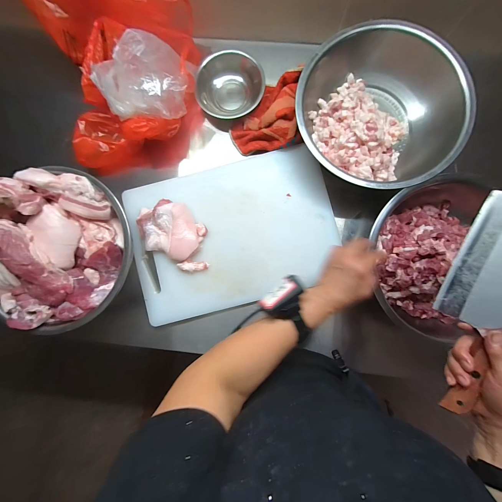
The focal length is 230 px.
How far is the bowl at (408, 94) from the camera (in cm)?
51.4
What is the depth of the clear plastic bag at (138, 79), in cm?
47.4
